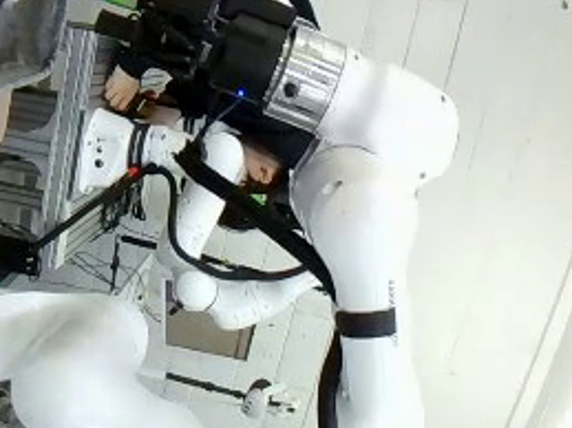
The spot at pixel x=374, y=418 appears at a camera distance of 2.2 feet.
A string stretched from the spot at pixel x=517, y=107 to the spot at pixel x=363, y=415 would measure 10.1 feet.
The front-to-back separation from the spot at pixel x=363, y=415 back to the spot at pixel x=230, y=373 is 9.1 feet.
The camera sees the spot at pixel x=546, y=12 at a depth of 11.3 feet.
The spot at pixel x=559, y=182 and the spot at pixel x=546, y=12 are 2.5 feet apart.
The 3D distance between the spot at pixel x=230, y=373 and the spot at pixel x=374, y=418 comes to 9.3 feet.
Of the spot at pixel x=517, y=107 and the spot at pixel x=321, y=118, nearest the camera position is the spot at pixel x=321, y=118.
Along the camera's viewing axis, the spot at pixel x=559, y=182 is 11.7 feet out.
